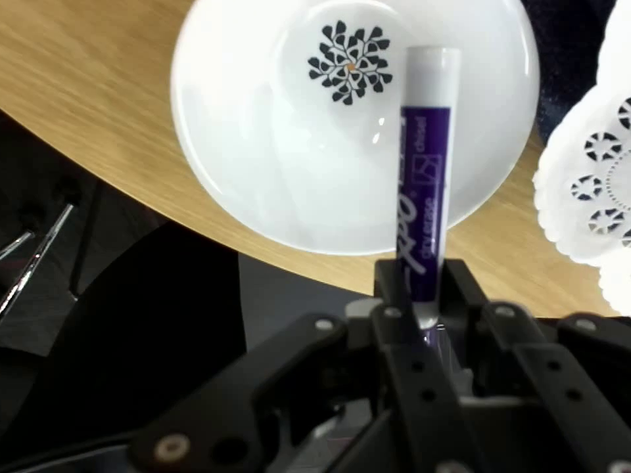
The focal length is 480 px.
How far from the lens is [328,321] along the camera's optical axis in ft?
0.400

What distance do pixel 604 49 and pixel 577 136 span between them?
0.033 metres

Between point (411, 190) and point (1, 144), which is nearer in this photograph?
point (411, 190)

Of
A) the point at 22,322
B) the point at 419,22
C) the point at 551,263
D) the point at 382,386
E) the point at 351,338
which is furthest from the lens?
the point at 22,322

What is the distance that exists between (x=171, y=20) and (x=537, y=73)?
165mm

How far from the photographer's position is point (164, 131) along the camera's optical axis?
0.271 m

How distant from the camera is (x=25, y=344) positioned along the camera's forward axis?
1.591 m

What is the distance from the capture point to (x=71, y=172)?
45.92 inches

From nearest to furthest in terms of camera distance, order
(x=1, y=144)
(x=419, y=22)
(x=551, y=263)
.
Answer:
(x=419, y=22) < (x=551, y=263) < (x=1, y=144)

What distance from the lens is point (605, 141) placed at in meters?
0.178

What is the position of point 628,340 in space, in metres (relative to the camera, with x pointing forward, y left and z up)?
(0.110, -0.073, -0.024)

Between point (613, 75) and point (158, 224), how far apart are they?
1208 millimetres

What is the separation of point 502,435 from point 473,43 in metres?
0.159

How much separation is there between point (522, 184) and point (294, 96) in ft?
0.494

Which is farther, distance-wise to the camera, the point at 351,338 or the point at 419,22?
the point at 419,22

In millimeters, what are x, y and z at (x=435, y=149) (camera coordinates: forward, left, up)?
(143, -36, 26)

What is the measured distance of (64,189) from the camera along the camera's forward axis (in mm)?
1179

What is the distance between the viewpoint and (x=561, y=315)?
0.372m

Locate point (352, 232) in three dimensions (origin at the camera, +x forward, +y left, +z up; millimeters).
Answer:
(249, -19, 2)

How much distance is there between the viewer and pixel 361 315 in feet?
0.435

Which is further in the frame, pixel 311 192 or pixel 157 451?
pixel 311 192

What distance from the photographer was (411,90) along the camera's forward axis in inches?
5.49

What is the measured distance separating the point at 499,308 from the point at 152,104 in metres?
0.210
